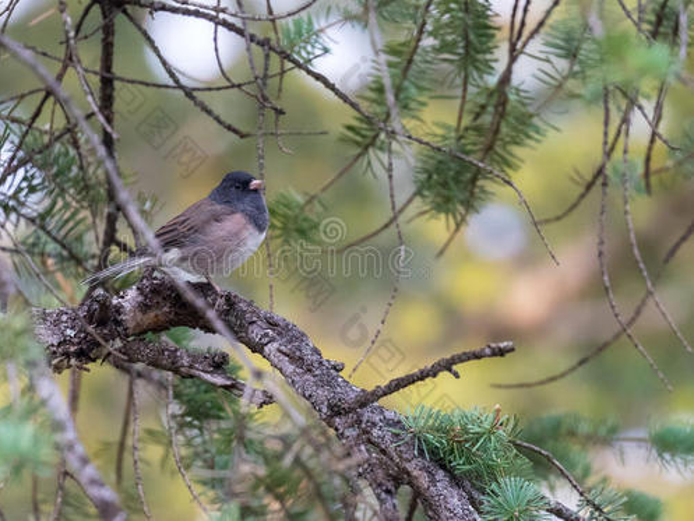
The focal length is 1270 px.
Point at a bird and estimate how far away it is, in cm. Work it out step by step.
Position in the image: (205, 235)
Edge pixels: (91, 285), (264, 201)
Apparent size = sqrt((264 - 91)**2 + (285 - 201)**2) = 192 px
True size ~ 13.3 cm
Depth = focal length * true size / apparent size = 1270 * 13.3 / 192 = 88.0 cm
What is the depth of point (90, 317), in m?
0.648
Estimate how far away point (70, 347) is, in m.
0.643
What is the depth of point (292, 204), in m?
0.749
